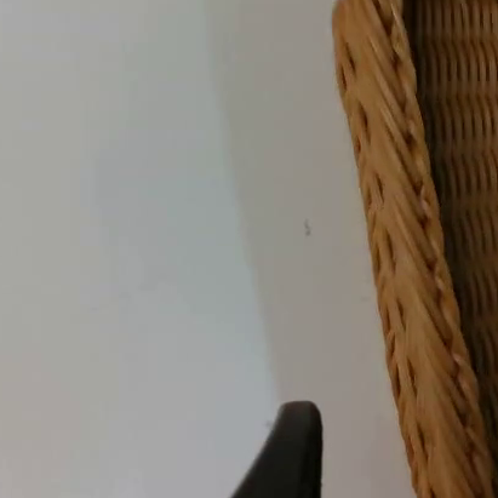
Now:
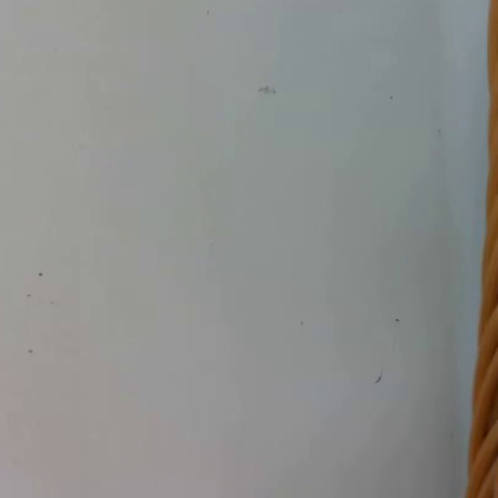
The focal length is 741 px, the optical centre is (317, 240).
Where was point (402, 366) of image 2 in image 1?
out of view
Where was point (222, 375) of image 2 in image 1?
out of view
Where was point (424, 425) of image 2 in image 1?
out of view
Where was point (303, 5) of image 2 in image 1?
[311, 326]
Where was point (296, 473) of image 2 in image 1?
out of view
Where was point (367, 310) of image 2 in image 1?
out of view
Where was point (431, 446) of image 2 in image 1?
out of view
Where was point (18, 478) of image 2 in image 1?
out of view
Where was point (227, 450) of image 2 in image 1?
out of view
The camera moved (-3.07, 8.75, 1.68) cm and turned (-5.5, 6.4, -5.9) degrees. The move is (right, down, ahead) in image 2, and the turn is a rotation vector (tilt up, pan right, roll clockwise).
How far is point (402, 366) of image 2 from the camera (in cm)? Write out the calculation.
Match in image 1: out of view, so can't triangulate
Depth ≈ 28.9 cm
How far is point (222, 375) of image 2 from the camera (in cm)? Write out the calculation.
Match in image 1: out of view, so can't triangulate
Depth ≈ 24.5 cm
